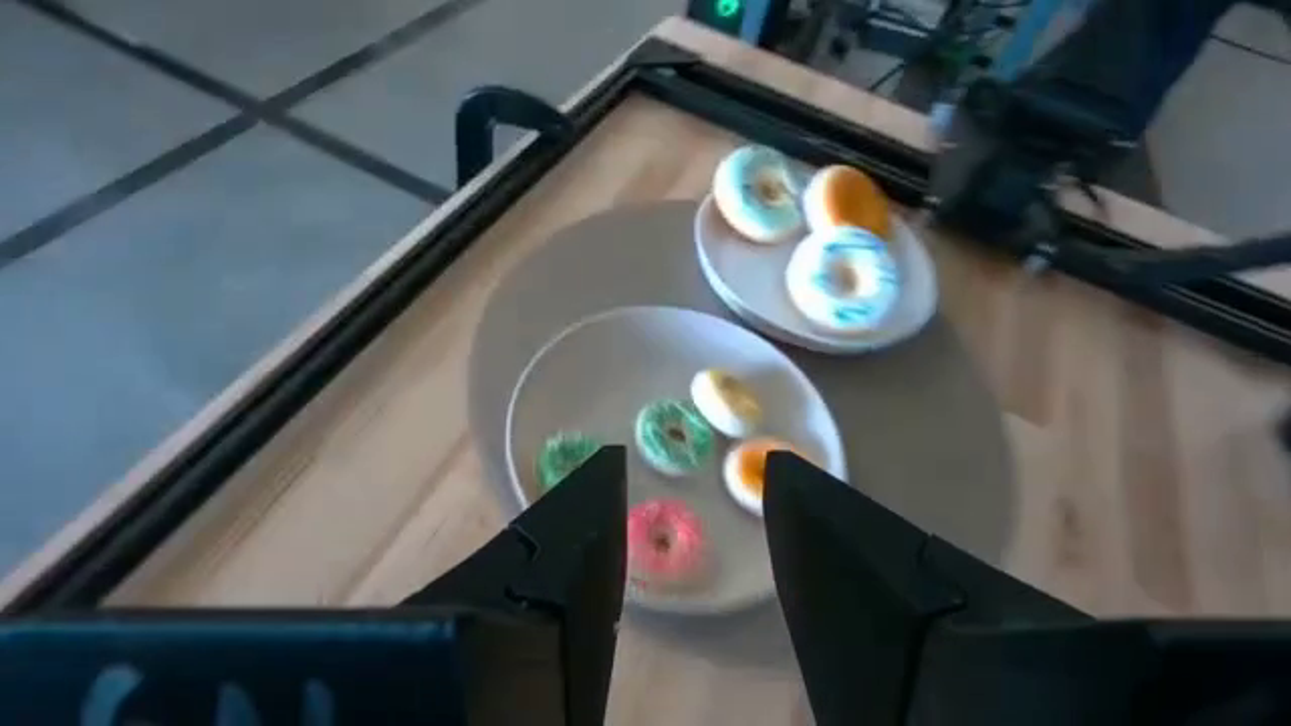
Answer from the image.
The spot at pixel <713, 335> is 0.027 m above the table.
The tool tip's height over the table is 0.255 m.
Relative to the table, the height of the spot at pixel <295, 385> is 0.016 m.
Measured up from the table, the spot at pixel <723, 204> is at 0.034 m.
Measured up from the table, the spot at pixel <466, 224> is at 0.015 m.
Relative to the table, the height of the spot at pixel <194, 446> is 0.018 m.
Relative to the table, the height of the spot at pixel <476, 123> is 0.017 m.
